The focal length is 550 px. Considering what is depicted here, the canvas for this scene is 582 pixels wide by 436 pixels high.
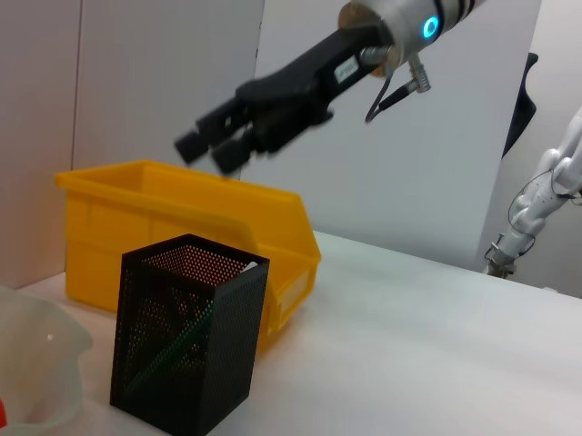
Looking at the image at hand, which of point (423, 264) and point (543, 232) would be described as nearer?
point (423, 264)

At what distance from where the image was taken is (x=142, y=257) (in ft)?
1.213

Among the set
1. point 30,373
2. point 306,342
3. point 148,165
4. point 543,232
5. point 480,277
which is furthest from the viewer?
point 543,232

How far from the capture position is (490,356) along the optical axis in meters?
0.551

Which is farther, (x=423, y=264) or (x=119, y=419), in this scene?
(x=423, y=264)

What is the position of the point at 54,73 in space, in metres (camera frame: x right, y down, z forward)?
(-0.212, -0.135, 0.513)

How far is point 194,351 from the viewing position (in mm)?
343

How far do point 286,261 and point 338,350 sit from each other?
106mm

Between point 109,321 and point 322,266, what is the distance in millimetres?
314

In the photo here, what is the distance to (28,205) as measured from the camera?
523 mm

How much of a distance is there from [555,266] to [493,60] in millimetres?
2025

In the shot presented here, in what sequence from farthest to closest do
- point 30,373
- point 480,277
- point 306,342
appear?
point 480,277 → point 306,342 → point 30,373

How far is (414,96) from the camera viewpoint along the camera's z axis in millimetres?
840

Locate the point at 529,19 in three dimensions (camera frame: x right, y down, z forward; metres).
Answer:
(0.338, -0.278, 0.773)

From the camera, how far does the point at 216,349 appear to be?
1.147 ft

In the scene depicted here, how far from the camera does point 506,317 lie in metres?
0.658

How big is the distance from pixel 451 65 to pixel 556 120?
1.806 metres

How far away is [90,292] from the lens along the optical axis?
51.4 centimetres

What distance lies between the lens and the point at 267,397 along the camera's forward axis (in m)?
0.422

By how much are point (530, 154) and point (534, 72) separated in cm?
34.9

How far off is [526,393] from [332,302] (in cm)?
21.5

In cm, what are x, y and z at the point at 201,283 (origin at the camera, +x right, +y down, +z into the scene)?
(-5.0, 3.8, 33.1)

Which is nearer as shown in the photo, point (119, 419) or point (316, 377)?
point (119, 419)
